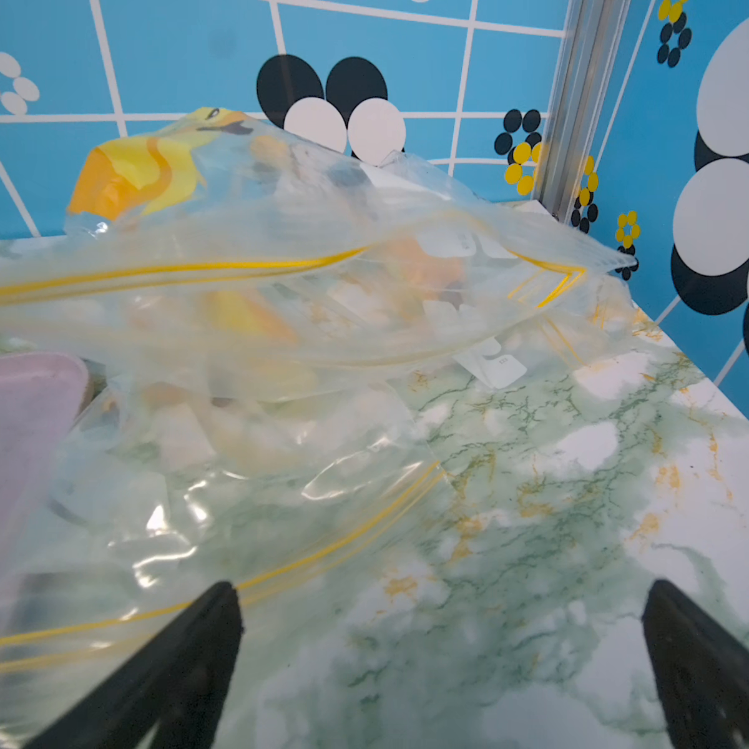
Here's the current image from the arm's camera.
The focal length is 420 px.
**In which direction and by how much should the end effector translate sideways to align with the ziploc bag at (284,505)?
(1) left: 3 inches
(2) right: 3 inches**
(1) left: 3 inches

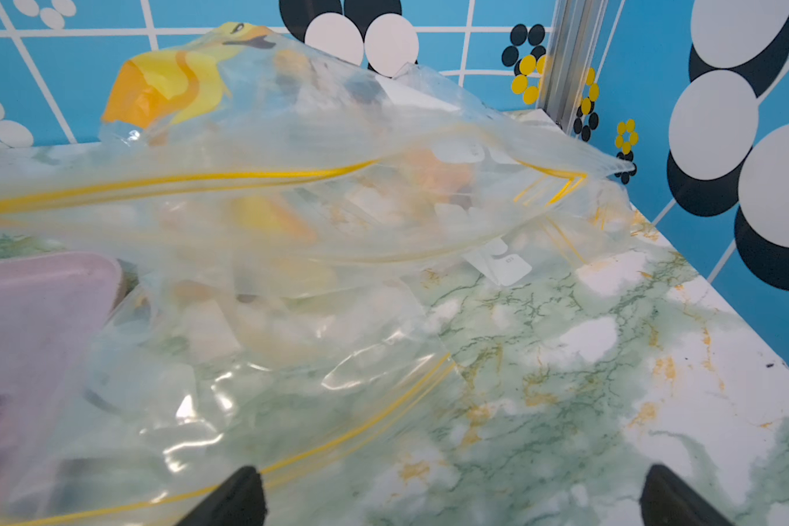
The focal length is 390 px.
**In which direction and by how much should the end effector translate sideways to align with the lilac tray at (24,334)?
(1) right: 9 inches
(2) left: 9 inches**
(2) left: 9 inches

